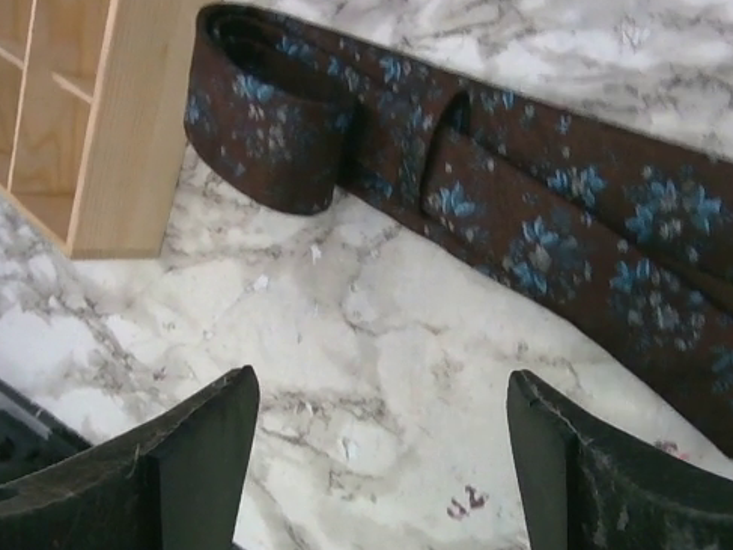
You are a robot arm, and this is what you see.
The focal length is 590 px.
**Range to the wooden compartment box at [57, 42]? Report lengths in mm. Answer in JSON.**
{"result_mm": 326}

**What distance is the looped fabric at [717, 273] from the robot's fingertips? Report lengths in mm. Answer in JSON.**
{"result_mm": 112}

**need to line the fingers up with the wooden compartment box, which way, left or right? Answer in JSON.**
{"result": "left"}

